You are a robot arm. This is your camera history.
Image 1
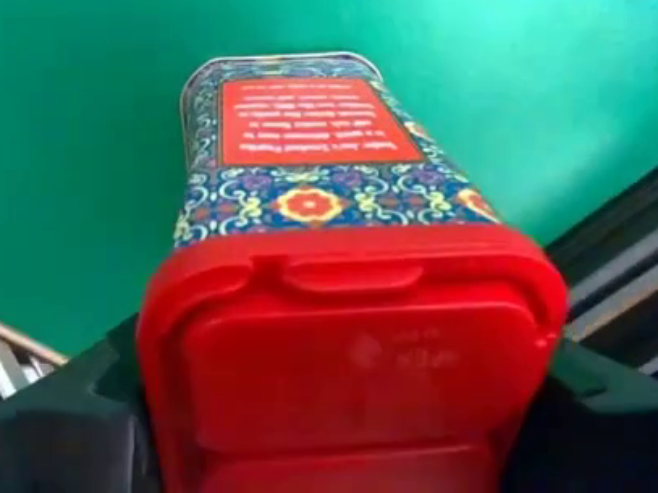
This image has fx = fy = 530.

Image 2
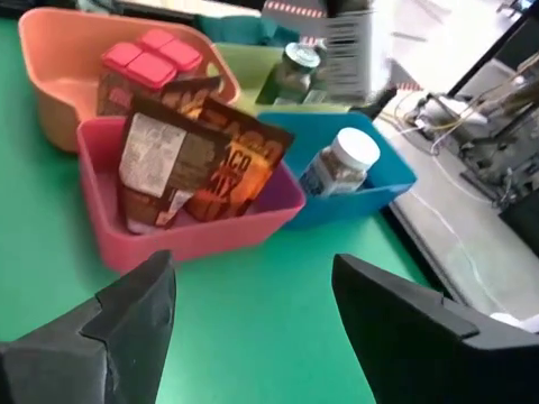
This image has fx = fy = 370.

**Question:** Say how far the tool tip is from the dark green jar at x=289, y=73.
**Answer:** 382 millimeters.

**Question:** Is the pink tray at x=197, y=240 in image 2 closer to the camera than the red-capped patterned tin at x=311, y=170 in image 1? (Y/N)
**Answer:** N.

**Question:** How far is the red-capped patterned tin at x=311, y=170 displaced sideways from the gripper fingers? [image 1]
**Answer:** Left 5 millimeters.

